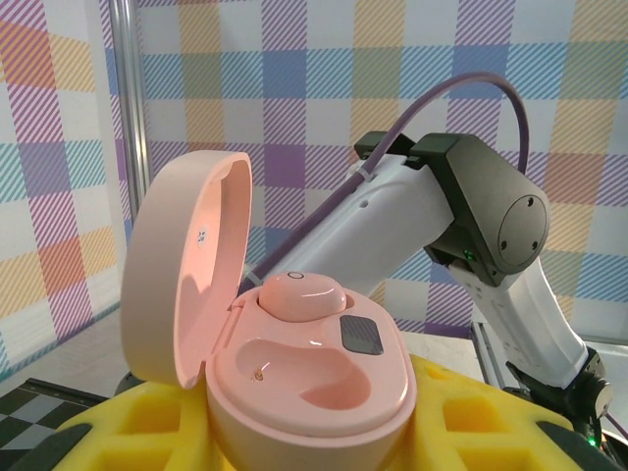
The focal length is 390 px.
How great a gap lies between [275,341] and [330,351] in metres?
0.011

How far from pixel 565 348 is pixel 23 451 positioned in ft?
1.832

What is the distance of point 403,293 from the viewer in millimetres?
793

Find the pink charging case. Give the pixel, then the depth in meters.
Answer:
(309, 392), 0.068 meters

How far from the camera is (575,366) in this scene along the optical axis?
378 mm

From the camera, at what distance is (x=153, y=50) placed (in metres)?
0.791

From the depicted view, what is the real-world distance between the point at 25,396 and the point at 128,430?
55.4 centimetres

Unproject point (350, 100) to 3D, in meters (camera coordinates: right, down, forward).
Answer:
(0.080, -0.257, 0.725)

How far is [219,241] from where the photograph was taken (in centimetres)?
9.7

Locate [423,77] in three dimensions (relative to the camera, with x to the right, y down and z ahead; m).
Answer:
(0.205, -0.285, 0.684)

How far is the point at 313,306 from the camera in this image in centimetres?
8.6

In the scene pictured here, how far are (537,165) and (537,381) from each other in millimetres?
418

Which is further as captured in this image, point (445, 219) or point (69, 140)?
point (69, 140)

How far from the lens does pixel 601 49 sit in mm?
611

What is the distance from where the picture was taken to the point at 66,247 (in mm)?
707

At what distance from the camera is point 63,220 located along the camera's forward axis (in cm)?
69.6

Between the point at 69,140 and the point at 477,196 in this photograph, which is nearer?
the point at 477,196

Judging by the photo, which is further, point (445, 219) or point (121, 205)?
point (121, 205)
